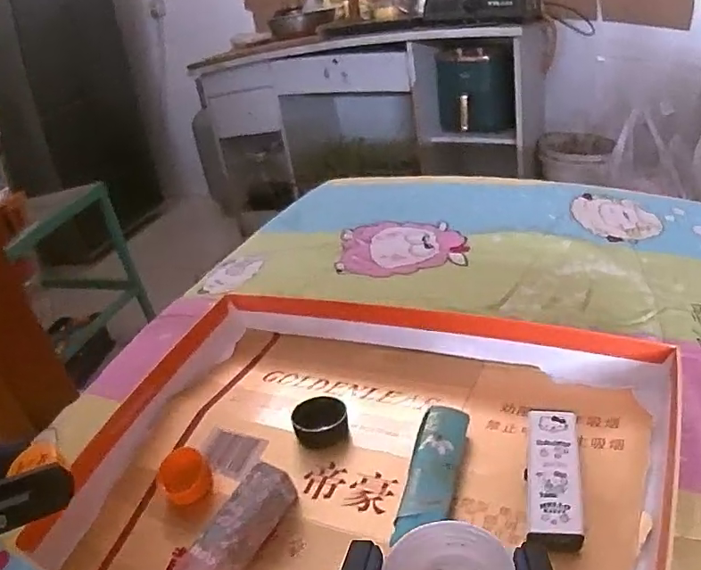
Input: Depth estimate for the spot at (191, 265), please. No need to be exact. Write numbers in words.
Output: Two hundred nineteen centimetres.
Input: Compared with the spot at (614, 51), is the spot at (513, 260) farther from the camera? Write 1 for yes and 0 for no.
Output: 0
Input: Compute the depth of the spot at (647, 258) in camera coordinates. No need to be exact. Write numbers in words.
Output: Forty centimetres.
